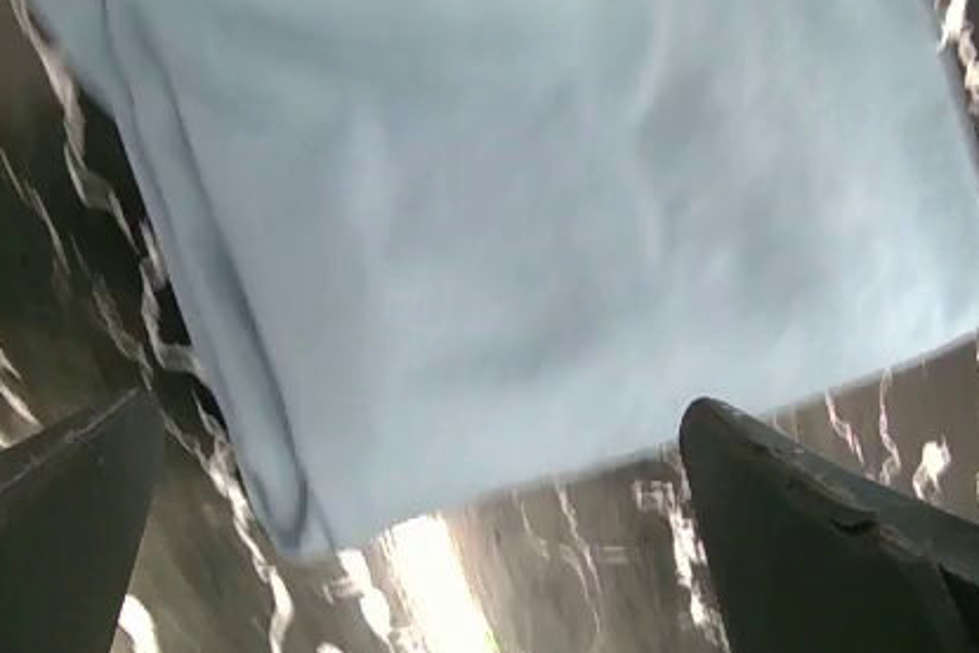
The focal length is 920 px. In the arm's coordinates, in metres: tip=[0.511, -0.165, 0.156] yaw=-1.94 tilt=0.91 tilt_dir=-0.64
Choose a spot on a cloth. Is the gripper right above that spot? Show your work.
Cloth: pixel (534, 102)
Where the gripper would land: (296, 370)
Offset right in the image: about 0.070 m
Offset up in the image: about 0.077 m
Image right, in the arm's axes = (cos(yaw), sin(yaw)) = (cos(-1.94), sin(-1.94)) = (-0.361, -0.933)
Image up, in the arm's axes = (-sin(yaw), cos(yaw)) = (0.933, -0.361)
Move = offset right * image right + offset up * image up = 0.070 * (-0.361, -0.933) + 0.077 * (0.933, -0.361) = (0.047, -0.093) m
New position = tip + move = (0.511, -0.165) + (0.047, -0.093) = (0.558, -0.258) m
Length of the move = sqrt(0.047^2 + (-0.093)^2) = 0.104 m
Lined up (within 0.02 m)? 0.104 >= 0.02, so no
